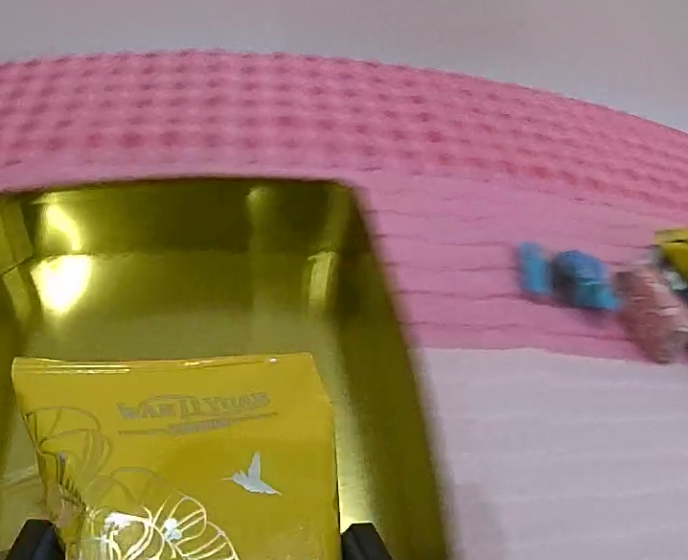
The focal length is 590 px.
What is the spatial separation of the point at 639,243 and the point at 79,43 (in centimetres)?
45.5

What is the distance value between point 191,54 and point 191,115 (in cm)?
10.2

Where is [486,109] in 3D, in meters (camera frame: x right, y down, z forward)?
(0.120, -0.139, 0.462)

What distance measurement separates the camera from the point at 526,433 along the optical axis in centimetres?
25.6

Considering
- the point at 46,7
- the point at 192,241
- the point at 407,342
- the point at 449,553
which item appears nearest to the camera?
the point at 449,553

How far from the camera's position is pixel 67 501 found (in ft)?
0.312

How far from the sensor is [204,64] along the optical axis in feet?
1.453

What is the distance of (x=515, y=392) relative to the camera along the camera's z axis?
0.271 metres

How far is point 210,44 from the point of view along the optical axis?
458mm

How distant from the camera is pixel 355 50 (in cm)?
48.0

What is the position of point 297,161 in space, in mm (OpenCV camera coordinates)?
(-27, -74, 365)

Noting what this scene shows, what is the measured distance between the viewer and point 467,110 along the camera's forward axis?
45.3 cm

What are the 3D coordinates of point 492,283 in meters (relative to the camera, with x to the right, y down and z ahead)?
(0.082, 0.000, 0.319)

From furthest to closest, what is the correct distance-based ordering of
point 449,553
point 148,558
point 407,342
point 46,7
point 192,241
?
1. point 46,7
2. point 192,241
3. point 407,342
4. point 449,553
5. point 148,558

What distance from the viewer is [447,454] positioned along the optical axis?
24.2 cm

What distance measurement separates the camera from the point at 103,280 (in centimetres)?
26.9

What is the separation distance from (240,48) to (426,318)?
299 mm

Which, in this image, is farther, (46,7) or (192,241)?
(46,7)

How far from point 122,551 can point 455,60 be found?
0.492m

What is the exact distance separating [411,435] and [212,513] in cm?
11.7

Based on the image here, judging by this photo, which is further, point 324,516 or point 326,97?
point 326,97

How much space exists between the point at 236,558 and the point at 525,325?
0.238 meters
